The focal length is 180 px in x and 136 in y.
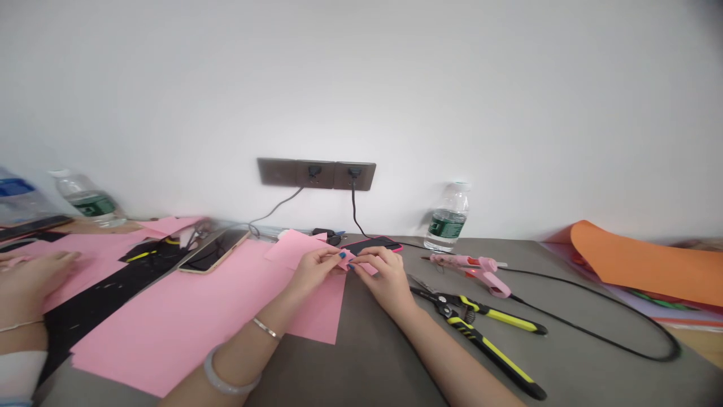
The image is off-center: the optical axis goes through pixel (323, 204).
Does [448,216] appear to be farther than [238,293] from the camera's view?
Yes

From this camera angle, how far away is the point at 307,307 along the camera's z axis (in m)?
0.273

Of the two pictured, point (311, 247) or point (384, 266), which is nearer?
point (384, 266)

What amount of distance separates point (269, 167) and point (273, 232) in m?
0.236

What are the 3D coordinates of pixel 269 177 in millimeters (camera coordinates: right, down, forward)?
(-123, -81, 403)

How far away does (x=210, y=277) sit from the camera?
0.342m

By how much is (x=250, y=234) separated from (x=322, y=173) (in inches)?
11.13

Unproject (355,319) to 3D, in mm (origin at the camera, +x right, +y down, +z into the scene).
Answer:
(52, 246, 284)

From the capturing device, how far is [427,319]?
0.252 metres

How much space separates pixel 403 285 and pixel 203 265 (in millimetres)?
414

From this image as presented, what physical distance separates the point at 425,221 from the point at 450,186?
13.9 centimetres

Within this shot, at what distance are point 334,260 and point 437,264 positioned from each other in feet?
0.747

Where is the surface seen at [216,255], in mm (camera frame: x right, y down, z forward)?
(-291, 183, 479)

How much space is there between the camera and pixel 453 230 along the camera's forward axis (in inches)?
15.37

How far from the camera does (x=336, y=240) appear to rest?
463 millimetres

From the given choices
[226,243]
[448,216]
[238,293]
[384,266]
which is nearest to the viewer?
[384,266]

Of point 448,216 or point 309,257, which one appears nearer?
point 309,257

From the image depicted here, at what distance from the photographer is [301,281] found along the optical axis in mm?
278

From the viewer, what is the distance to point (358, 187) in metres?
0.397

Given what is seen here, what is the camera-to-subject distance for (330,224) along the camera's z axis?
504 millimetres

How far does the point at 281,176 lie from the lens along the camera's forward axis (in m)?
0.400

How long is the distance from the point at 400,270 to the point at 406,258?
0.428ft

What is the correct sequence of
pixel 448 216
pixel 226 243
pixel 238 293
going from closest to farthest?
1. pixel 238 293
2. pixel 448 216
3. pixel 226 243
